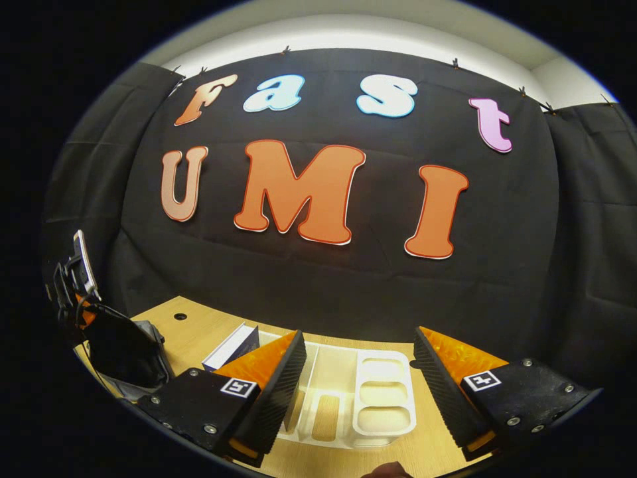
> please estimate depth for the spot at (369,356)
around 32.4 cm
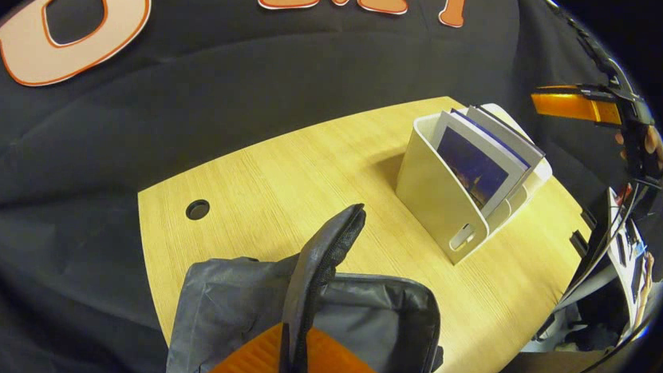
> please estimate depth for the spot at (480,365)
around 29.9 cm
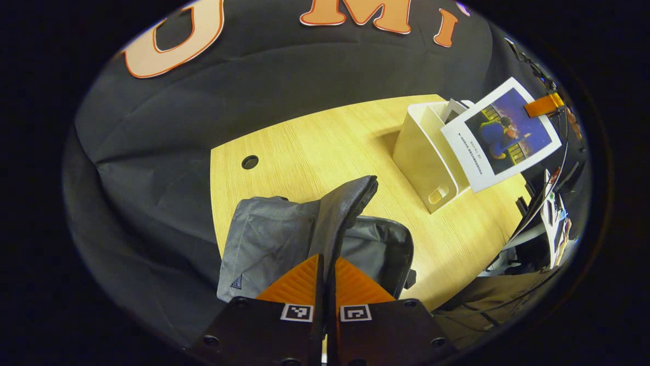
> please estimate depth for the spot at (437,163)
around 33.2 cm
